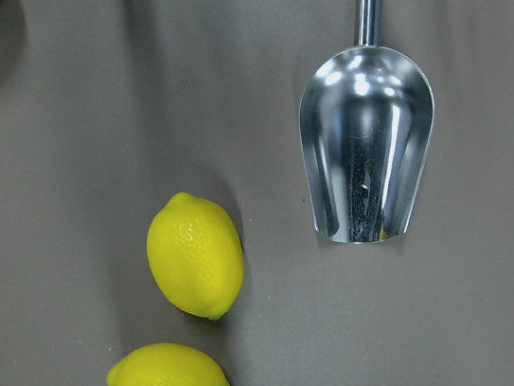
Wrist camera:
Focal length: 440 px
Operator: With the gripper opened to 0.17 m, will the lemon at (x=194, y=248) fit between the fingers? Write 1 for yes and 0 for no.
Robot: 1
Operator: Estimate how far from the lens the metal scoop at (x=366, y=102) is. Answer in m.
Robot: 0.309
Operator: How far is the lemon at (x=194, y=248) from me, looking through this camera? Answer in m.
Robot: 0.291
